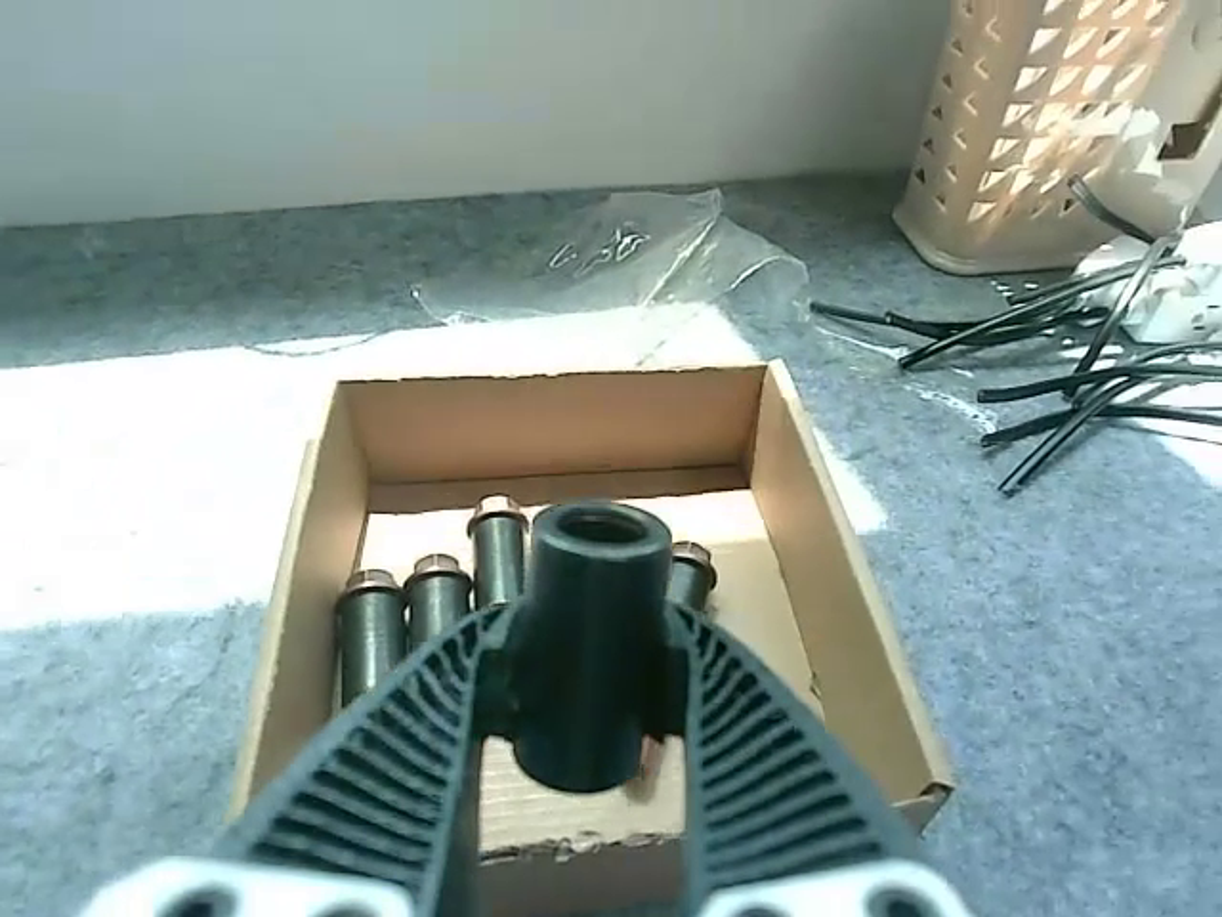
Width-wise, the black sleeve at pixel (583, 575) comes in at 0.02 m.
